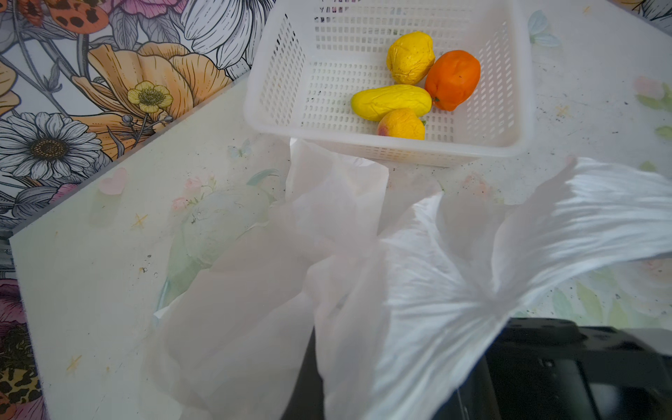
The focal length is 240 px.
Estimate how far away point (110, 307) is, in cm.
35.6
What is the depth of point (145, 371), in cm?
32.5
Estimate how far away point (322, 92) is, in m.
0.43
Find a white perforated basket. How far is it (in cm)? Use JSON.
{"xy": [325, 42], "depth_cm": 43.6}
